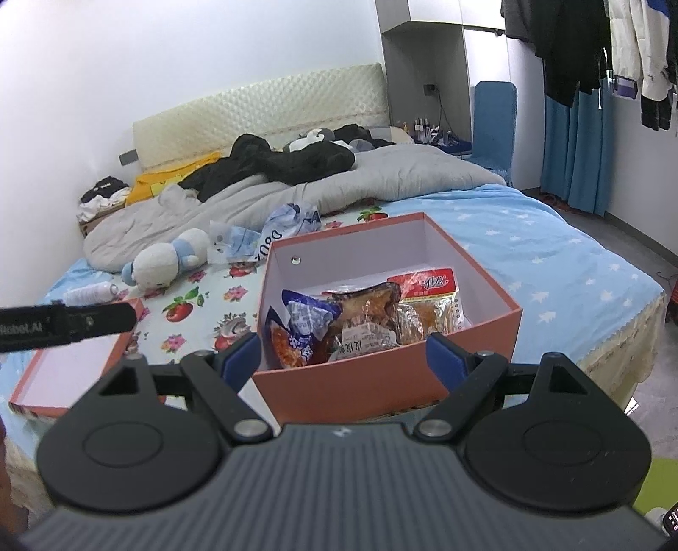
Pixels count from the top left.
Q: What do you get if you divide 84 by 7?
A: 84 divided by 7 is 12.
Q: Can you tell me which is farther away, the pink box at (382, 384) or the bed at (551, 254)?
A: The bed sits farther back.
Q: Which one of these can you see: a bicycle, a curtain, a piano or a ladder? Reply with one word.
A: Curtain
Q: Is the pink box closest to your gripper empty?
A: No, it has several packaged items inside.
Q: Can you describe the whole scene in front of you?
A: I'm looking at a bedroom with a large bed covered in blue and floral bedding, a grey quilt and some piled clothes. An open pink box holding packaged food sits near my black gripper, and there is a plush toy on the bed. Clothes hang at the upper right, near a blue curtain.
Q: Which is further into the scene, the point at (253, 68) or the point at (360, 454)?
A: The point at (253, 68), I'd say.
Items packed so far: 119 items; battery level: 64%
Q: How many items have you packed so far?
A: I have packed 119 items so far.
